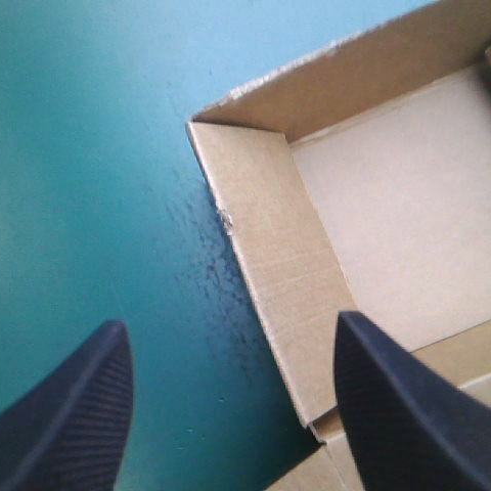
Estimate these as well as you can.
> Whether the box near (381,173) is to the gripper's right. Yes or no?
yes
> From the fingertips, how far forward (along the gripper axis) is the box near (381,173) in millimetres? A rough figure will do. Digits only.
274
